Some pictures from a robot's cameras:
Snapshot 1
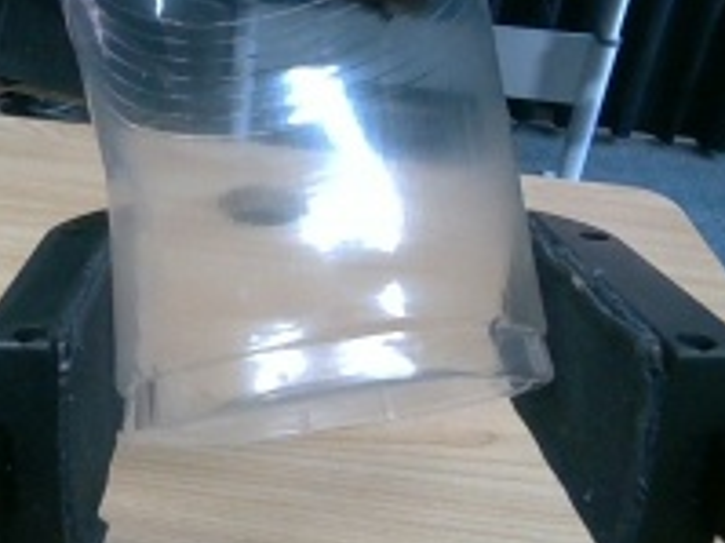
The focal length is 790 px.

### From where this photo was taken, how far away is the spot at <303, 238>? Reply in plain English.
7.8 cm, roughly.

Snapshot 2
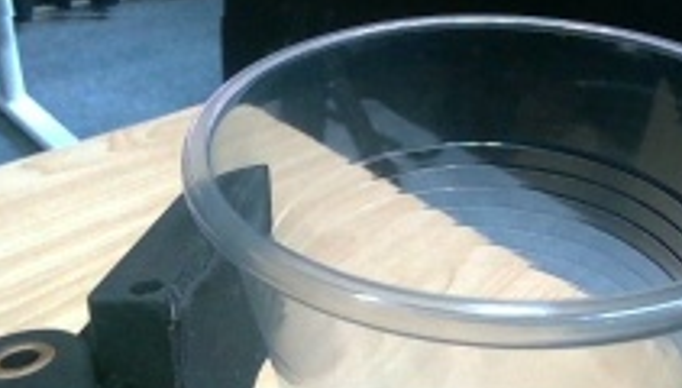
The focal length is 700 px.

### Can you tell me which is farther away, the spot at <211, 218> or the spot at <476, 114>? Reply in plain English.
The spot at <476, 114>, by depth.

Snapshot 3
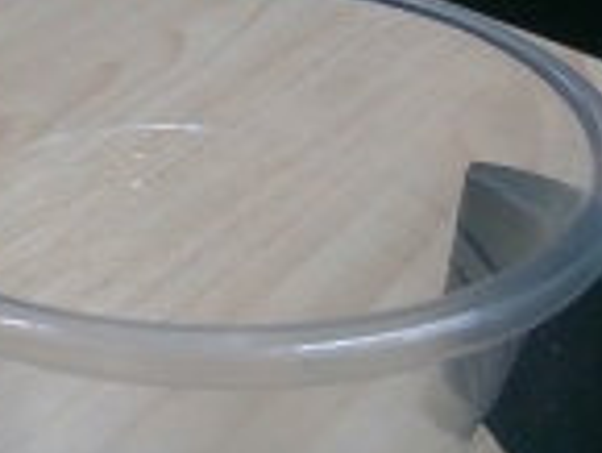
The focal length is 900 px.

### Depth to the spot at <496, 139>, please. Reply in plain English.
The depth is 10.2 cm.

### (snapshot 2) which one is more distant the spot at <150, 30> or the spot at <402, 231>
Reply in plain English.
The farther one is the spot at <150, 30>.

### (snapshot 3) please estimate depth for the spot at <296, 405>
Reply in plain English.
Looks like 6.4 cm.

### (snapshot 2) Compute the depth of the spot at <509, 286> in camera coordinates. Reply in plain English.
The spot at <509, 286> sits about 13.6 cm away.

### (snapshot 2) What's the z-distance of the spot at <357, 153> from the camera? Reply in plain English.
Roughly 12.6 cm from the viewpoint.

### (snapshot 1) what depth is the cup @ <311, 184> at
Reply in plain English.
7.8 cm.

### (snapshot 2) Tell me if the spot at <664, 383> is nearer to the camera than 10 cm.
yes

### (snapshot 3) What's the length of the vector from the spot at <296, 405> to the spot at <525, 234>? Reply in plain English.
It's about 3.8 cm.

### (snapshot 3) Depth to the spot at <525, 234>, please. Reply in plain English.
Close to 9.3 cm.

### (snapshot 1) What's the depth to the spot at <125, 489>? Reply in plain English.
Looks like 26.1 cm.

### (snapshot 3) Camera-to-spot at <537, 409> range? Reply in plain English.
Close to 9.3 cm.

